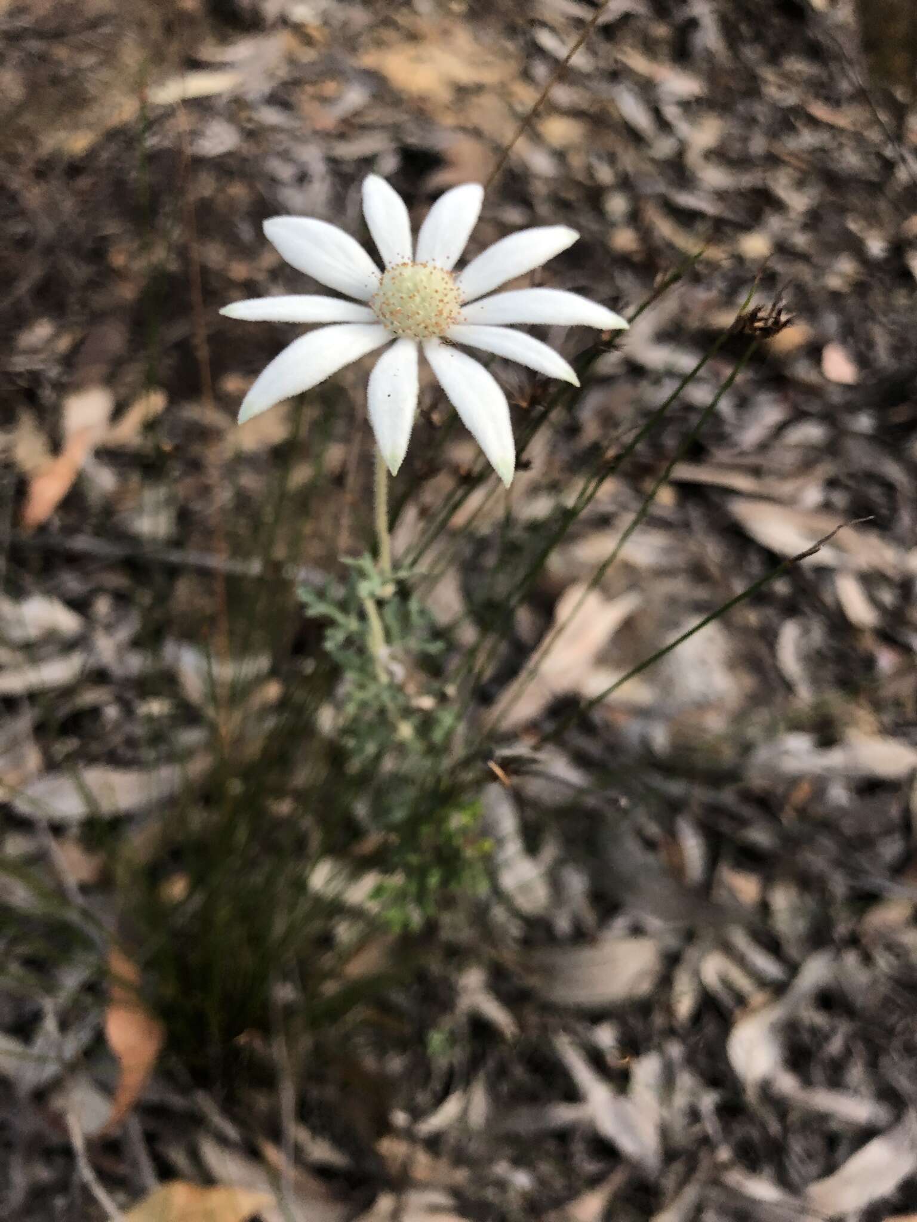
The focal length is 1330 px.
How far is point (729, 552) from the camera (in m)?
0.427
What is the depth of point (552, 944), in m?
0.352
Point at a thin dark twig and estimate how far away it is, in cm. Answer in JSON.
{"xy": [169, 557], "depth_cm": 39.1}
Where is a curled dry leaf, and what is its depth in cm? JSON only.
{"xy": [104, 791], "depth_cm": 35.2}
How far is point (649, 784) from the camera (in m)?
0.364
